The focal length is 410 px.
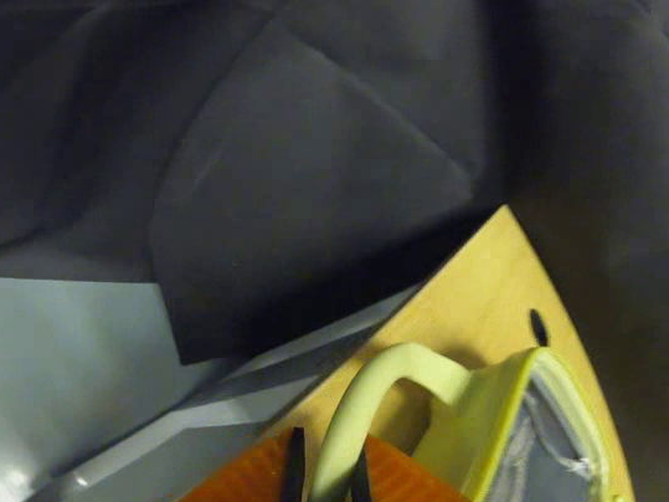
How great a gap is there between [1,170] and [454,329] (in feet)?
1.745

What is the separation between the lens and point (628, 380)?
0.470 m

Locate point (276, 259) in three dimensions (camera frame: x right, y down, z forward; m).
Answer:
(-0.093, 0.014, 0.631)

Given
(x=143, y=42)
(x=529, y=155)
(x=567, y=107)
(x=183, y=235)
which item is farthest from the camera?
(x=183, y=235)

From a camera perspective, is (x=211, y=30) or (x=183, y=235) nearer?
(x=211, y=30)

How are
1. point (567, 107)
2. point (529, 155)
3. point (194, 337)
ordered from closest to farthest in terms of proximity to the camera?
point (567, 107) < point (529, 155) < point (194, 337)

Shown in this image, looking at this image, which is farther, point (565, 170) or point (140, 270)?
point (140, 270)

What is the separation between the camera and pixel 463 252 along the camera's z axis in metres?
0.369

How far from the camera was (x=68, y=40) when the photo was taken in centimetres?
26.7

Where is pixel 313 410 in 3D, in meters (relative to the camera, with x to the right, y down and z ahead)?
(-0.010, 0.082, 0.167)

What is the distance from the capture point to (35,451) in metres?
0.467

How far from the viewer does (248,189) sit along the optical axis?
0.562 meters

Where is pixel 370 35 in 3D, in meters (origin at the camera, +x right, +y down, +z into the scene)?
(0.044, -0.302, 0.422)

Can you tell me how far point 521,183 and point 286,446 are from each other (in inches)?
19.73

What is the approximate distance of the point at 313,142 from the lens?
0.519m

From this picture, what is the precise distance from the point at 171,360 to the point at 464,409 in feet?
2.272

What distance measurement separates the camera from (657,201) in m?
0.363

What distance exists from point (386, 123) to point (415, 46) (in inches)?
4.93

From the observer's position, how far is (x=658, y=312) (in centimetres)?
40.7

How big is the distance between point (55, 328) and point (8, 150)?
1.420 feet

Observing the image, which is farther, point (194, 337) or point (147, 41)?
point (194, 337)

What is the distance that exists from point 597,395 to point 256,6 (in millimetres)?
789

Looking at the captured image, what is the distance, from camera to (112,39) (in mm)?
309
